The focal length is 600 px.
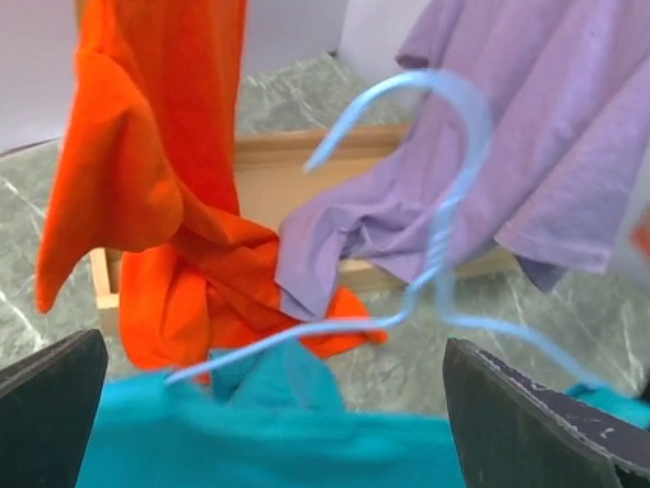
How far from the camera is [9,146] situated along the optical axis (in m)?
0.756

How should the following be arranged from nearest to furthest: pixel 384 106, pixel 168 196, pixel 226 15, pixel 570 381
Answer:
pixel 168 196 < pixel 226 15 < pixel 570 381 < pixel 384 106

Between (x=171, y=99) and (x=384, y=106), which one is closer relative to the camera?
(x=171, y=99)

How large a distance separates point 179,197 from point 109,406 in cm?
15.7

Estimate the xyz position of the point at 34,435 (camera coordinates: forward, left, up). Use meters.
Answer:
(0.106, 0.054, -0.036)

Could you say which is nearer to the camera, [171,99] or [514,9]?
[171,99]

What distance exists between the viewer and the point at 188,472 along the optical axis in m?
0.286

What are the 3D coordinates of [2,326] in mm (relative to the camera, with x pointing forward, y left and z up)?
(573, 323, -82)

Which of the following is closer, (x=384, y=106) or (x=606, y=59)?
(x=606, y=59)

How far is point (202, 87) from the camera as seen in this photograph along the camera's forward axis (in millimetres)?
473

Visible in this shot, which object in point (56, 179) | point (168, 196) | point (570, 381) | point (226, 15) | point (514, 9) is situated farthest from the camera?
point (570, 381)

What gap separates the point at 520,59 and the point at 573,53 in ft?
0.327

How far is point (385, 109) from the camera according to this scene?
37.07 inches

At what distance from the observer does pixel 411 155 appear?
2.538 feet

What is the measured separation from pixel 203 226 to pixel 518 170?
0.947ft

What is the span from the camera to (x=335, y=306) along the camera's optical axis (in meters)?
0.606

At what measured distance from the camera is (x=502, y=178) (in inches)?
22.35

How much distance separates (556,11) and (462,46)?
0.508 ft

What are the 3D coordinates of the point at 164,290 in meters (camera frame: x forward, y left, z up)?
(0.549, 0.151, -0.043)

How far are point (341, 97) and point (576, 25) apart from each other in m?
0.484

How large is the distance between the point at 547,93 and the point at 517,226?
124 millimetres

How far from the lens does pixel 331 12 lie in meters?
0.980

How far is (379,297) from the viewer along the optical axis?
687 mm
